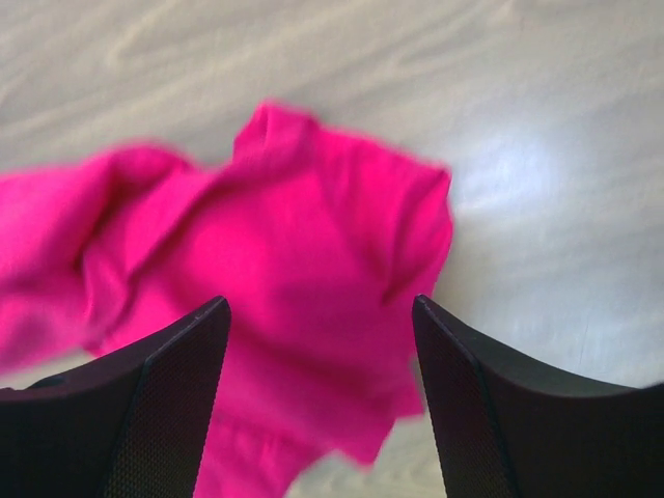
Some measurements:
the cloth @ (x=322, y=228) distance along gripper axis	5 cm.
